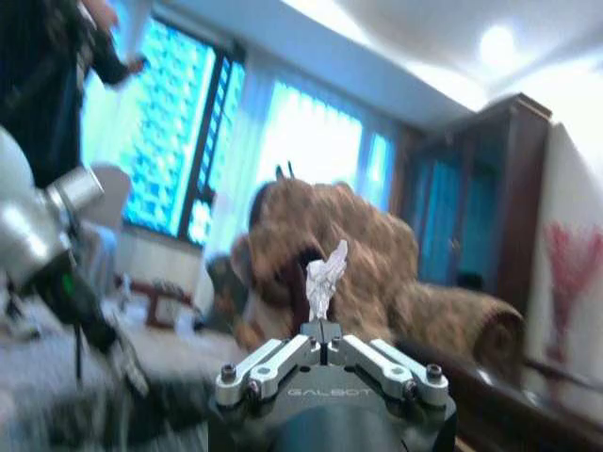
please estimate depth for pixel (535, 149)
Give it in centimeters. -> 259.2 cm
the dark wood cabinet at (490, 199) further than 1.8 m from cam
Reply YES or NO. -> YES
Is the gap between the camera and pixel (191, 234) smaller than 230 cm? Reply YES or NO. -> NO
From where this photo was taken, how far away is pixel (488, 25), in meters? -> 2.698 m
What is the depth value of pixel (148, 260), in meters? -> 3.254 m
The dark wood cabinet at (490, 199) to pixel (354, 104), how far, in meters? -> 1.930 m
